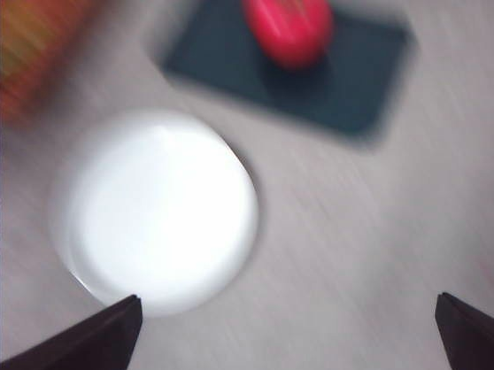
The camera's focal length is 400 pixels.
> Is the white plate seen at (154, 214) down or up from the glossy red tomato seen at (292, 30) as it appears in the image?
down
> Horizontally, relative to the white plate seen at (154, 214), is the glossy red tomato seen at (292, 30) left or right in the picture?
right
